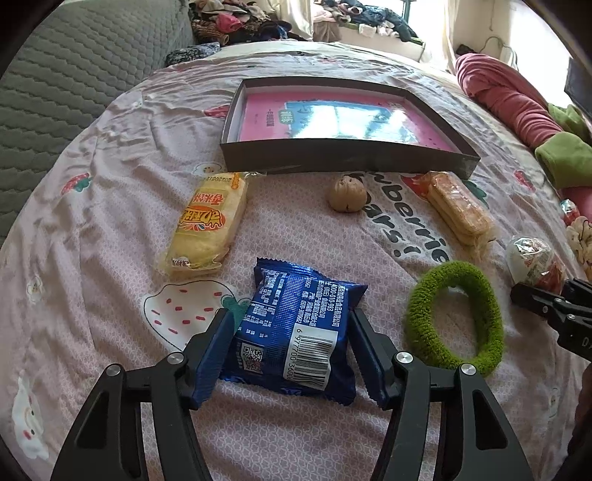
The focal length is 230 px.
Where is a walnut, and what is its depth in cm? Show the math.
Location: (346, 196)
Edges: (327, 193), (366, 193)
Apparent size = 366 - 327 = 39 px
Actual size ≈ 3.2 cm
Depth = focal length * actual size / apparent size = 230 * 3.2 / 39 = 18.9 cm
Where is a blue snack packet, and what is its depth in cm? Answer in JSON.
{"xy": [288, 346], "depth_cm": 10.0}
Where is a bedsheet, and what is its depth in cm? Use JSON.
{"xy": [99, 248], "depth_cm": 14.1}
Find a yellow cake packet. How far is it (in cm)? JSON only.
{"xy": [208, 222], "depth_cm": 13.7}
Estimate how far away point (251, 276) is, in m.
0.144
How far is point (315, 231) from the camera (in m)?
0.166
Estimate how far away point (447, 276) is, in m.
0.118
